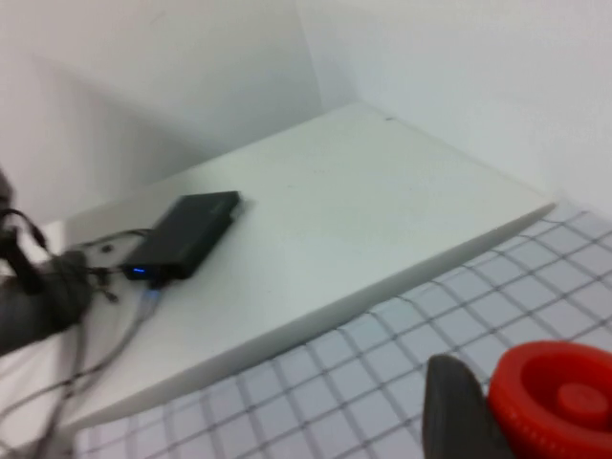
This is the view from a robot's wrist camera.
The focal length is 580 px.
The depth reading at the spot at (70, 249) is 1010 mm.
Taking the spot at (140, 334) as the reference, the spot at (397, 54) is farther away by 179 mm.
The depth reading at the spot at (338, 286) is 671 mm.
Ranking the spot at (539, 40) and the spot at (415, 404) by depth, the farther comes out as the spot at (539, 40).
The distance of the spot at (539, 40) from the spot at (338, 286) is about 331 mm.
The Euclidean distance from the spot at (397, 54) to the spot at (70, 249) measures 636 mm.
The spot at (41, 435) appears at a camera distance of 597 mm.
